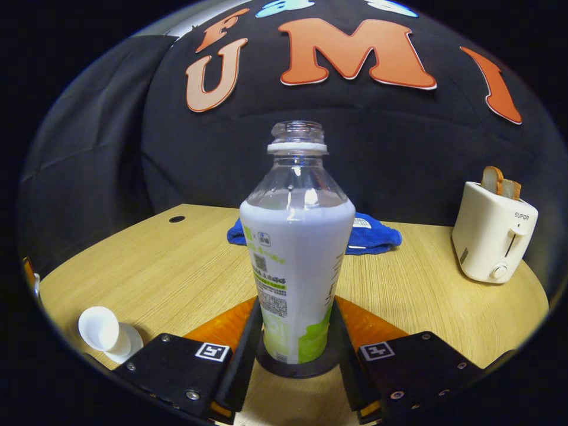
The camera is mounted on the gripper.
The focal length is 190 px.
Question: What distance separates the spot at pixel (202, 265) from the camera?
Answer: 12.0 inches

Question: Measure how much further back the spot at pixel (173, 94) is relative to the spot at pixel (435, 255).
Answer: 8.7 inches

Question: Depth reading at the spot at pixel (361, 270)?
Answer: 10.8 inches

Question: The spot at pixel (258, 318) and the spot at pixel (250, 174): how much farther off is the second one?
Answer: 15.2 inches

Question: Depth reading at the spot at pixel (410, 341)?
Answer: 2.2 inches

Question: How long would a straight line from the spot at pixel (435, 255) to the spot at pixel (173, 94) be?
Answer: 37.3 inches

